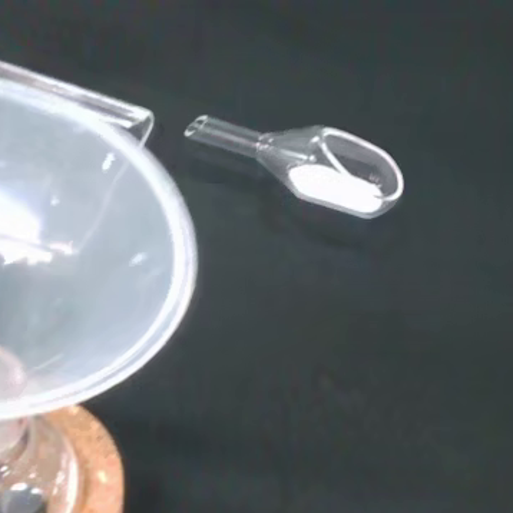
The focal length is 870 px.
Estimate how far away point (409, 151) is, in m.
0.47
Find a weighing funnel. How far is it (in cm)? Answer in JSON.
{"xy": [327, 171], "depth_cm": 42.5}
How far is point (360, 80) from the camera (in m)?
0.49
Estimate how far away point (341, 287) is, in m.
0.40
